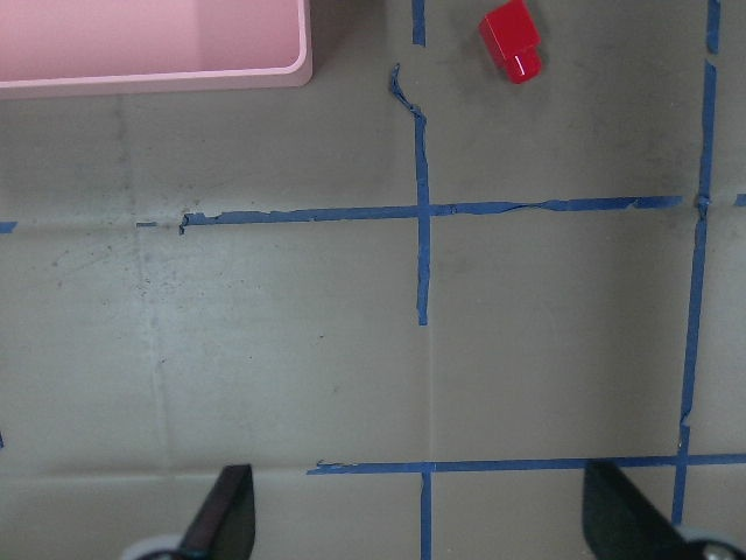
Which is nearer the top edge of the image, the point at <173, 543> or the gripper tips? the gripper tips
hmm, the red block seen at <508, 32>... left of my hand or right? right
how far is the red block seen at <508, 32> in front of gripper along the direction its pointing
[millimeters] 276 mm
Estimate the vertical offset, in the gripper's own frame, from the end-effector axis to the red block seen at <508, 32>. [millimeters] up: 216 mm
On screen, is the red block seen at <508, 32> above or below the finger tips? above
